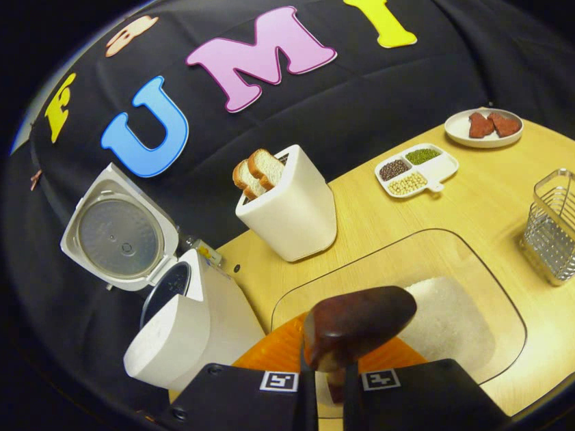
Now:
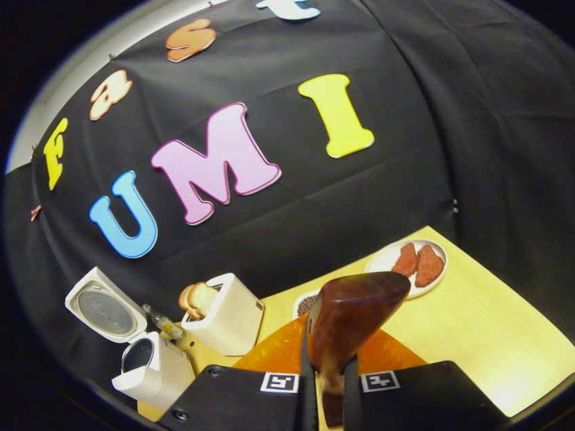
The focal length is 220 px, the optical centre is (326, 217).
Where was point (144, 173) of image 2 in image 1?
[176, 75]
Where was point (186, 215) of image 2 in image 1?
[227, 102]
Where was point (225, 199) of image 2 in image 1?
[277, 79]
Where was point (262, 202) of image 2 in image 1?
[316, 83]
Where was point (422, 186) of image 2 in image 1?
[462, 85]
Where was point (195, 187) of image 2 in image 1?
[240, 73]
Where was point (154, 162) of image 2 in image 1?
[190, 60]
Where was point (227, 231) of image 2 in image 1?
[277, 113]
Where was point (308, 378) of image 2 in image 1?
on the gripper
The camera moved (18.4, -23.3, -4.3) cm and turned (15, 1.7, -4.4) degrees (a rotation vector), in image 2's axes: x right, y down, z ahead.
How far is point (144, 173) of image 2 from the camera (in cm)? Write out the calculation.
In image 1: (176, 75)
Lens distortion: too large to triangulate
Estimated depth ≈ 52.7 cm
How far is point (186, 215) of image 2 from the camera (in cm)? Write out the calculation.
In image 1: (227, 102)
Lens distortion: too large to triangulate
Estimated depth ≈ 60.5 cm
